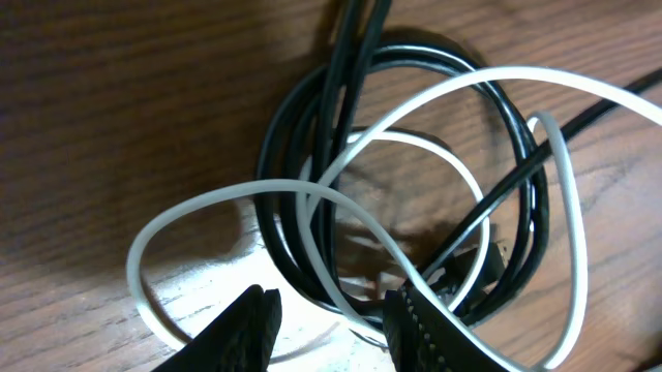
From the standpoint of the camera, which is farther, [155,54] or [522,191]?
[522,191]

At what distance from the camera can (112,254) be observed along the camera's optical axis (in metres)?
0.095

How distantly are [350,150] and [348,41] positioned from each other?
3.1 cm

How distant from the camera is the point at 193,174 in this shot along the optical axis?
97mm

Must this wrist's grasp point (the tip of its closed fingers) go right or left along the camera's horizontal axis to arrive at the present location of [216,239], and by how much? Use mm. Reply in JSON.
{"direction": "left", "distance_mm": 36}

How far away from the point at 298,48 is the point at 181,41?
0.031 m

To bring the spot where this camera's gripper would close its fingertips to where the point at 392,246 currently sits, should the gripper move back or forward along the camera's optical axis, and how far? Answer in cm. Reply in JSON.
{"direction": "forward", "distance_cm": 1.9}

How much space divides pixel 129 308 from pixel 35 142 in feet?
0.176

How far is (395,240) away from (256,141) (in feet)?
0.219

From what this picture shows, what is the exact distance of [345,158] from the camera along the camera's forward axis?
0.336ft

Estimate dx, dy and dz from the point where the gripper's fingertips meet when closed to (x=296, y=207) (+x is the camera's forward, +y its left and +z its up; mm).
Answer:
(6, 10, 27)

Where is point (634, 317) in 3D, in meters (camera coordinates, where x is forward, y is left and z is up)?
(0.232, -0.210, -0.092)

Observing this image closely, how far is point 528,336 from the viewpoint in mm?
189

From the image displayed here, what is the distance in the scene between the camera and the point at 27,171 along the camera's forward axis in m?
0.082

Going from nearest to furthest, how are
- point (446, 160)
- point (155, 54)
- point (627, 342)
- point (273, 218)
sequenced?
1. point (155, 54)
2. point (273, 218)
3. point (446, 160)
4. point (627, 342)

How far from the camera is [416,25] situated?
108 mm

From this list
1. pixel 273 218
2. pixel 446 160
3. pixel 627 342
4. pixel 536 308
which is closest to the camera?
pixel 273 218

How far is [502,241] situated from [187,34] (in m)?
0.149

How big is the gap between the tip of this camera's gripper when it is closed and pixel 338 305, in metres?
0.015

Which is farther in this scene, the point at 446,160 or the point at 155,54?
the point at 446,160

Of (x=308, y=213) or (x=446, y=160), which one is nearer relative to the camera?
(x=308, y=213)

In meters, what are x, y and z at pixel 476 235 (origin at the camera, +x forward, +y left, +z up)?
(0.142, -0.060, -0.021)

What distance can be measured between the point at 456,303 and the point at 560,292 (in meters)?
0.105

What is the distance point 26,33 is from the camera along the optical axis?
75 millimetres

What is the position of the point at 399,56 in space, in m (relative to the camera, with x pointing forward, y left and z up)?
(0.106, -0.021, 0.041)

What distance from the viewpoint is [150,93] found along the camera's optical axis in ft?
0.285

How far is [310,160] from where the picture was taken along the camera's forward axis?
0.342 ft
